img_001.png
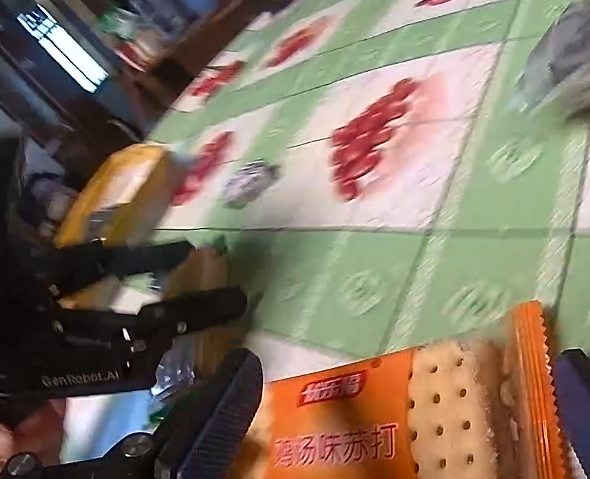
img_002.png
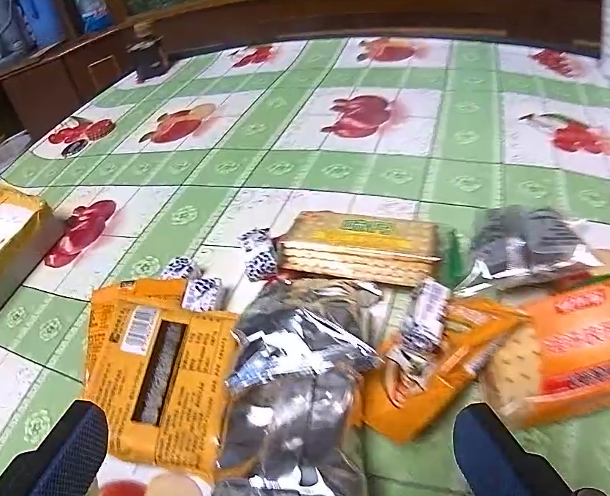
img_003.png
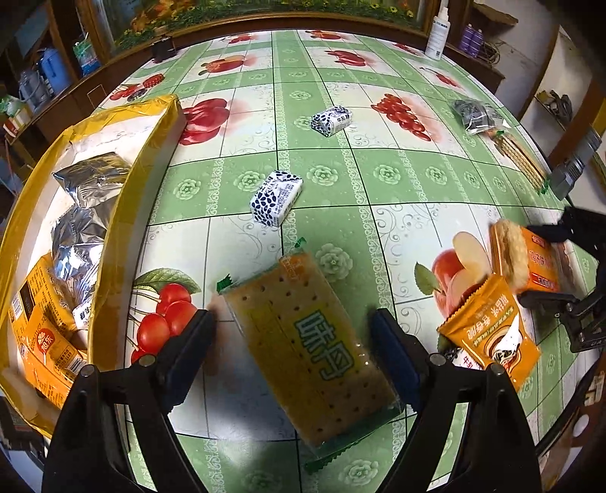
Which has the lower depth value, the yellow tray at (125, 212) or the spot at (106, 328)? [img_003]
the spot at (106, 328)
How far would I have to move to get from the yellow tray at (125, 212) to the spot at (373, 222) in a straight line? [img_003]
Looks like 15.6 cm.
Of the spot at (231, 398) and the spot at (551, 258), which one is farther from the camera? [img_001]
It's the spot at (551, 258).
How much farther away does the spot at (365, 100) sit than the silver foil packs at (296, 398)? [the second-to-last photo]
Approximately 25.5 cm.
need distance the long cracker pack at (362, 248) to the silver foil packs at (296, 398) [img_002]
Close to 9.9 cm.
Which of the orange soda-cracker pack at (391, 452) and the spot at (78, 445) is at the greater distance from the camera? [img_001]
The farther one is the spot at (78, 445).
